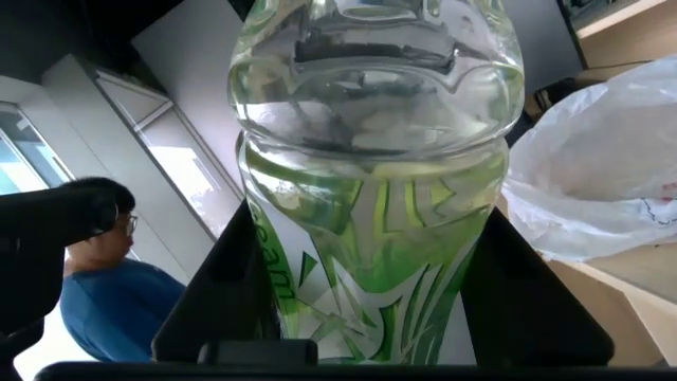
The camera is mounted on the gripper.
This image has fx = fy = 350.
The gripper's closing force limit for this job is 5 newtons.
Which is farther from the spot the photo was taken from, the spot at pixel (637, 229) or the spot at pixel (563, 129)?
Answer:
The spot at pixel (563, 129).
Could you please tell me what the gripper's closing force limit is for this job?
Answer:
The gripper's closing force limit is 5 newtons.
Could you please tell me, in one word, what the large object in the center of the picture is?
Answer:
Bottle
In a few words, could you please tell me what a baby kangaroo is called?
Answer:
It's called a joey
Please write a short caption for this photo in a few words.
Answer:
Gripper camera view of a green-labeled bottle
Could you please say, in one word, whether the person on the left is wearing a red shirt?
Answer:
No
